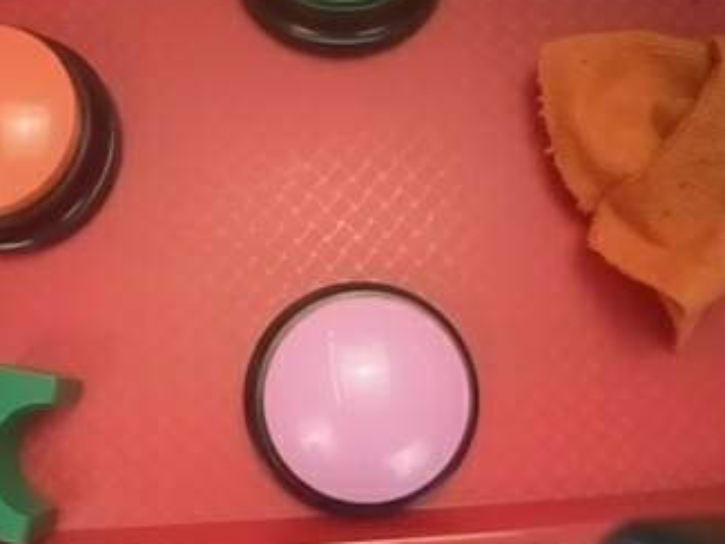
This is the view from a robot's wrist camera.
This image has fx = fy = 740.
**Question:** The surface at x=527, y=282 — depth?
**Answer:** Somewhere near 11.7 inches.

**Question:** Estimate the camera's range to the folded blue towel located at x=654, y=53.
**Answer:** I'd need a view that shows the folded blue towel, and this one doesn't.

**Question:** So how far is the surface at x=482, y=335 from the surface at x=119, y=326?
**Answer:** Best guess: 5.6 inches.

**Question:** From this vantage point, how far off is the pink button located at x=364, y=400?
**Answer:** About 9.9 inches.

